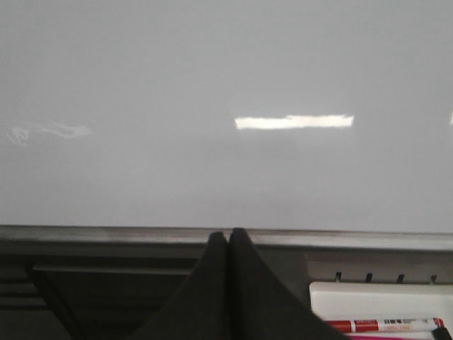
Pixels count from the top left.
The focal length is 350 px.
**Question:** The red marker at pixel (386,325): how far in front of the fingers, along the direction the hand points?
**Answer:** 23.9 cm.

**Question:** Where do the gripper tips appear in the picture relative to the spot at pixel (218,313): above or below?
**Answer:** Above.

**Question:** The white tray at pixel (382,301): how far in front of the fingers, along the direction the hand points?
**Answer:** 26.8 cm.

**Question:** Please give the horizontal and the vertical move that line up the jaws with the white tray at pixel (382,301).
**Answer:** 20.6 cm to the right, 26.4 cm down.

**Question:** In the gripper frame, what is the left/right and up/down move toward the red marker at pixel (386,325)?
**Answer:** 20.0 cm to the right, 27.6 cm down.

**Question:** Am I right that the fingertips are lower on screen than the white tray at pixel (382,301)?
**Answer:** No.

